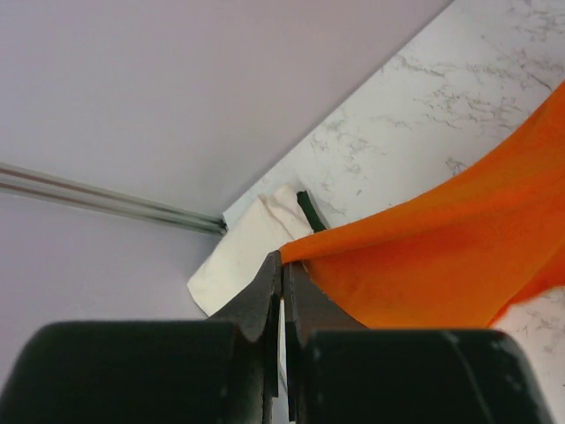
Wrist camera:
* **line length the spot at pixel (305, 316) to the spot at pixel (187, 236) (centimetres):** 70.2
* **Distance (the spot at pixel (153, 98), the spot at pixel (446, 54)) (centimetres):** 46.8
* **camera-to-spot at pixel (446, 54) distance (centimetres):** 56.0
